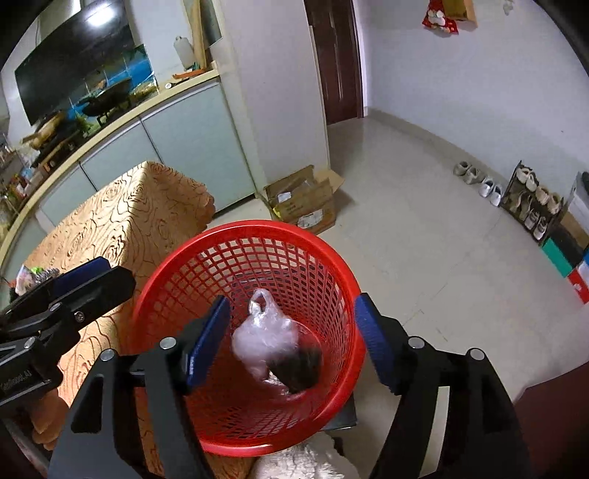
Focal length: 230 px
Between the surface at (458, 327) and the surface at (226, 135), the nearer to the camera turns out to be the surface at (458, 327).
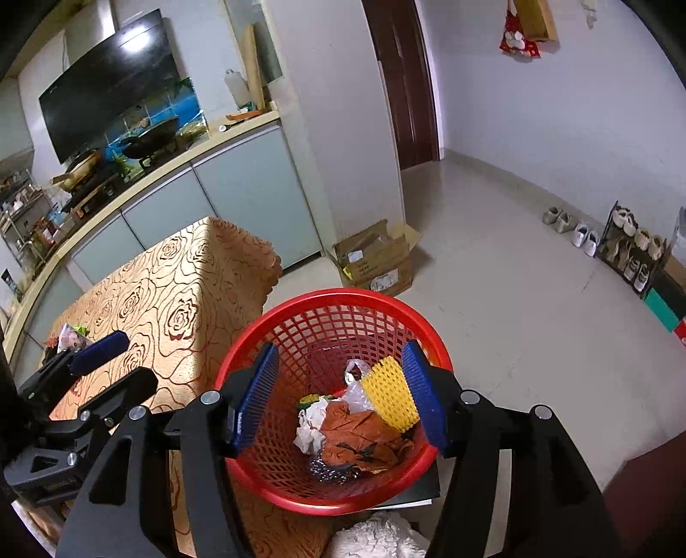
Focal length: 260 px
Between the surface at (142, 197) and the surface at (218, 261), the nearer to the camera turns out to be the surface at (218, 261).
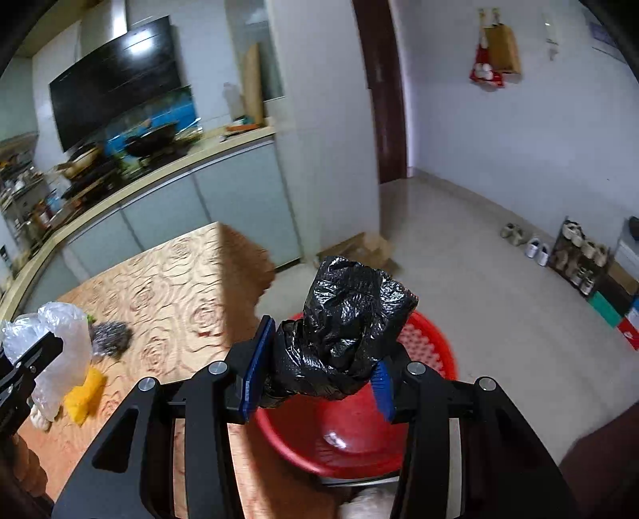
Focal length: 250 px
Between the surface at (481, 234) and the surface at (402, 151), the nearer to the camera turns out to be the surface at (481, 234).
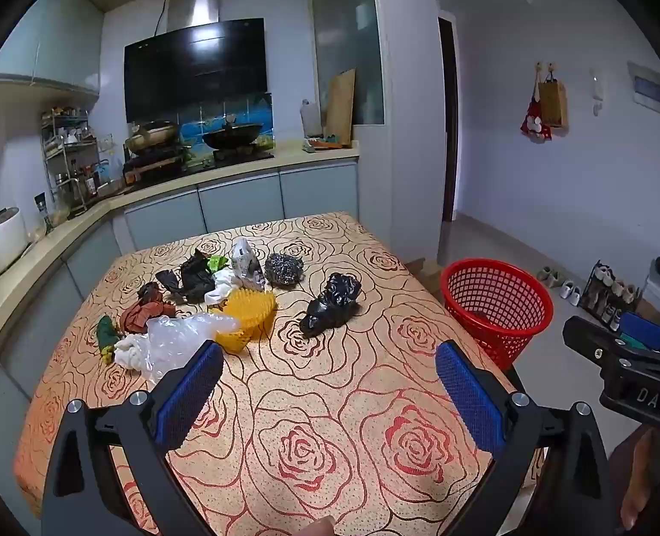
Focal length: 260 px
Between the surface at (523, 136) and the surface at (292, 267), the nearer to the camera turns out to be the surface at (292, 267).
